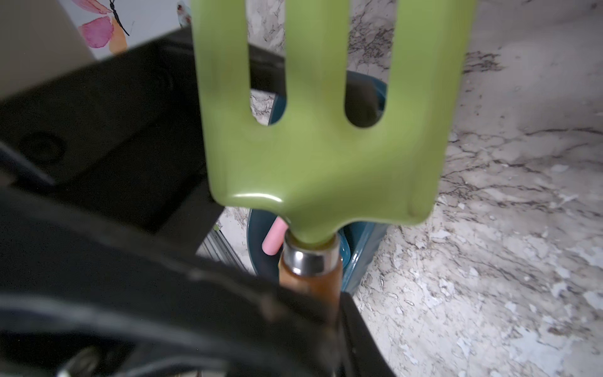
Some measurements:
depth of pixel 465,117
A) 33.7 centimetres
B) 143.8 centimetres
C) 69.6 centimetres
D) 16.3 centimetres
D) 16.3 centimetres
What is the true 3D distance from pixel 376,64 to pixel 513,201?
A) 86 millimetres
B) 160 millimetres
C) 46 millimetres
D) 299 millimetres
B) 160 millimetres
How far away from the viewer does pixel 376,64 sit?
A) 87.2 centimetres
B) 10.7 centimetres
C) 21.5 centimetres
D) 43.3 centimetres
C) 21.5 centimetres
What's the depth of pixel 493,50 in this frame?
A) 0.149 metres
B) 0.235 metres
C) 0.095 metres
A) 0.149 metres
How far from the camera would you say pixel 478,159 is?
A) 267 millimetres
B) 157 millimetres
B) 157 millimetres
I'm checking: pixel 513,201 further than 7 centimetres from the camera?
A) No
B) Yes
B) Yes
